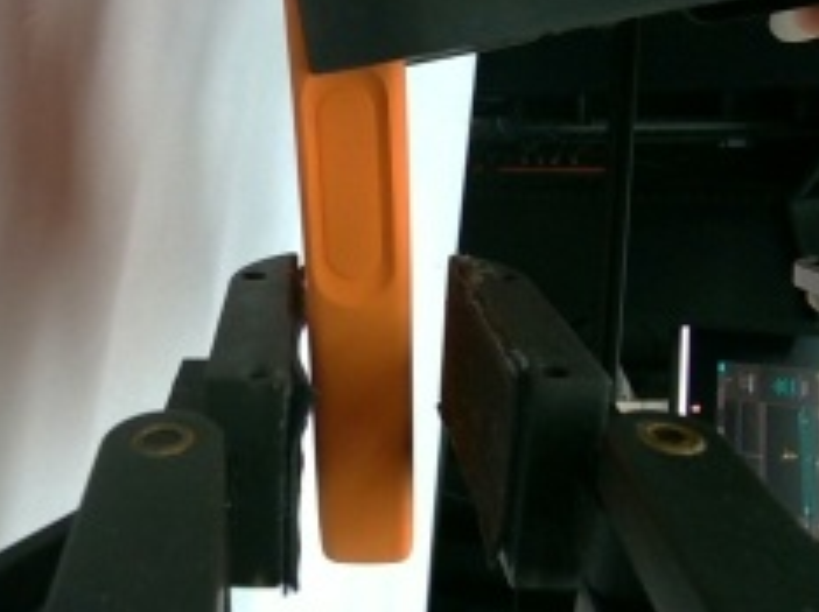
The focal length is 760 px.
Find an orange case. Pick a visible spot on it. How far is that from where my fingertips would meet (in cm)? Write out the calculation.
Where the fingertips would meet: at (370, 319), depth ~ 11.2 cm
Orange case: at (351, 103), depth ~ 8.2 cm
Ahead = object depth - fingertip depth = 8.2 - 11.2 = -3.0 cm
Right of the fingertips ~ -0.4 cm
Down from the fingertips ~ -2.5 cm
Total distance = sqrt(ahead**2 + right**2 + down**2) = sqrt((-3.0)**2 + (-0.4)**2 + (-2.5)**2) = 3.9 cm
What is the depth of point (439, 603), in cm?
184.2
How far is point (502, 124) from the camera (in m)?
2.051
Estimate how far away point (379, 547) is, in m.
0.105
